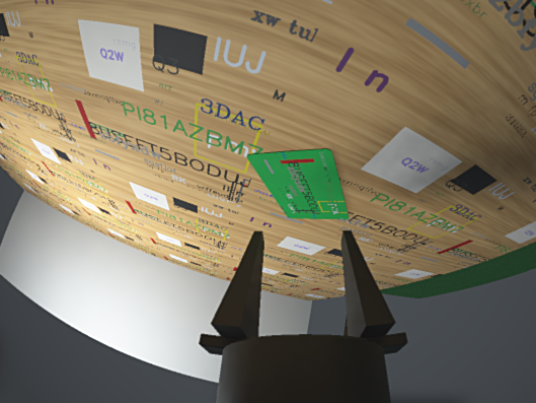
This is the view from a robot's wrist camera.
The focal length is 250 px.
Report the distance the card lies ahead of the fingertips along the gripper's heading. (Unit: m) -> 0.033 m
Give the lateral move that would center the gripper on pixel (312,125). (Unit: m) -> Right by 0.005 m
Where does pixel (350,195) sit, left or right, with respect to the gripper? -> Right
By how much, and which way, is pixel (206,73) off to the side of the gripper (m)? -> Left by 0.046 m
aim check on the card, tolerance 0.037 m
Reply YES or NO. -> YES
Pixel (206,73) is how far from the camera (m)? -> 0.102 m
